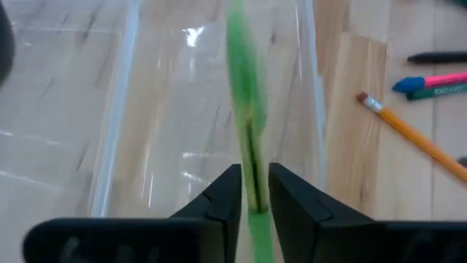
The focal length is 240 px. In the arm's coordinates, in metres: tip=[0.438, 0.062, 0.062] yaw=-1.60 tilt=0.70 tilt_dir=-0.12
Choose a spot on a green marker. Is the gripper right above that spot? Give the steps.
Green marker: pixel (246, 109)
Going straight down, the gripper lands at: (243, 191)
Error right in the picture ~ 0.003 m
Error up in the picture ~ 0.061 m
Picture right, in the arm's axes = (cos(yaw), sin(yaw)) = (cos(-1.60), sin(-1.60)) = (-0.029, -1.000)
Picture up, in the arm's axes = (-sin(yaw), cos(yaw)) = (1.000, -0.029)
Move = error right * picture right + error up * picture up = 0.003 * (-0.029, -1.000) + 0.061 * (1.000, -0.029) = (0.061, -0.005) m
Target = tip + move = (0.438, 0.062) + (0.061, -0.005) = (0.499, 0.057) m
Distance to move = sqrt(0.061**2 + (-0.005)**2) = 0.061 m
Lined up (within 0.02 m)? 0.061 >= 0.02, so no
